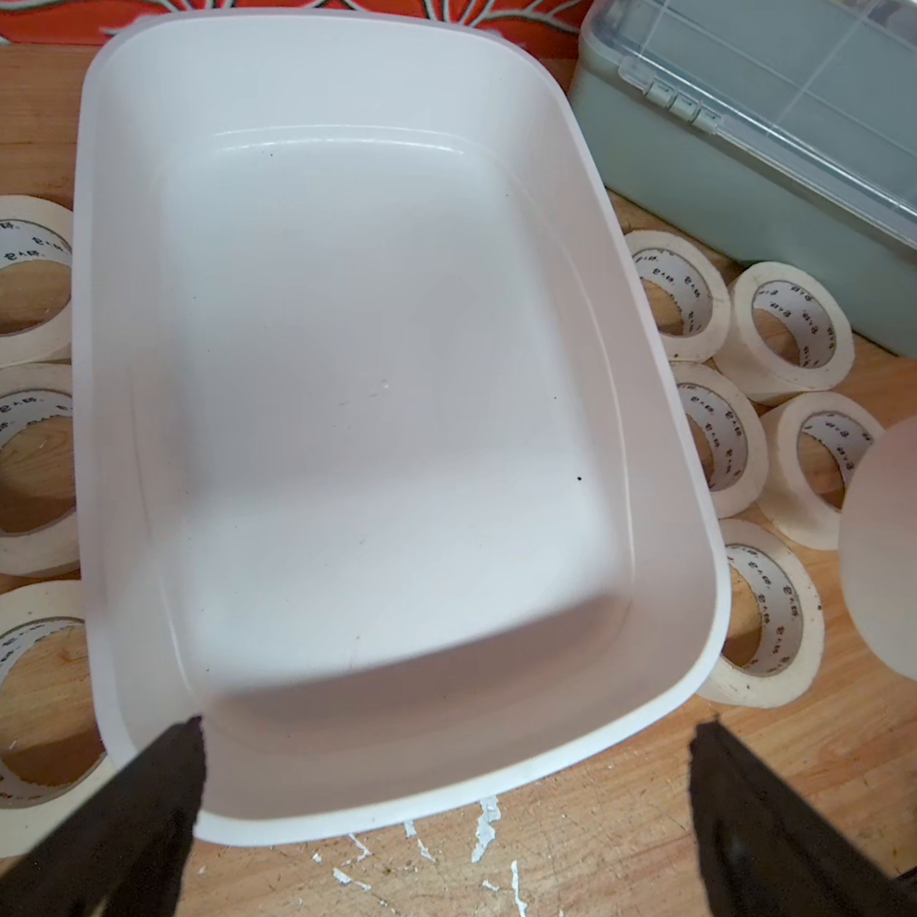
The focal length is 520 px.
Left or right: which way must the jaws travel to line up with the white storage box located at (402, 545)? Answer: left
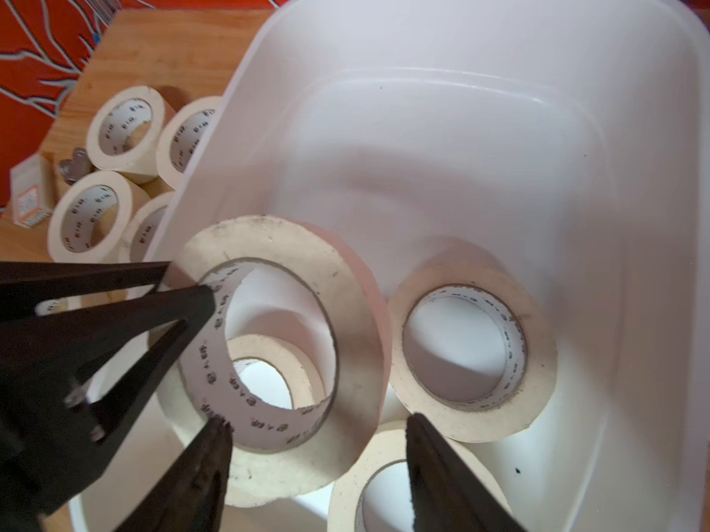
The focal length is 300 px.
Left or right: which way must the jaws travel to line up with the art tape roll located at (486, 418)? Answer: right
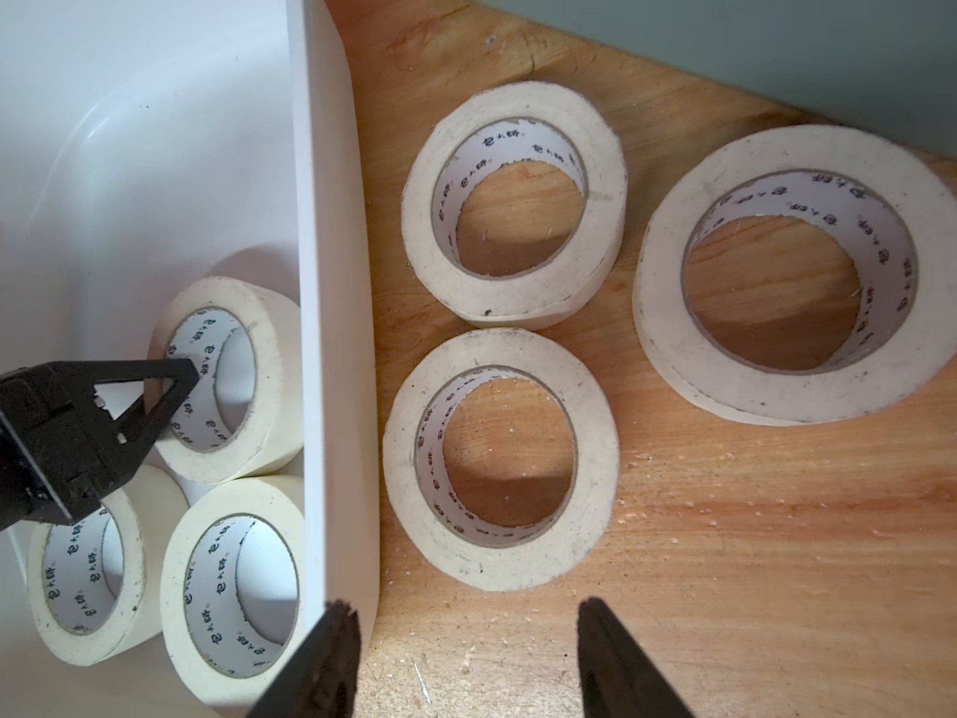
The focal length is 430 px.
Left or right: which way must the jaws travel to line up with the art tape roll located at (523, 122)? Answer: right
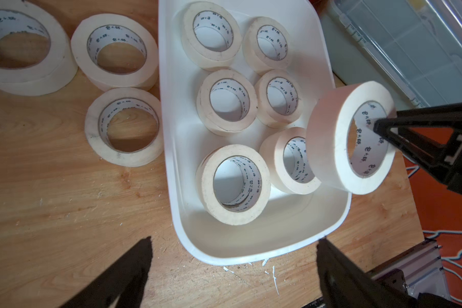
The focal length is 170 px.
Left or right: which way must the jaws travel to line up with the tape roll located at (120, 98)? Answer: left
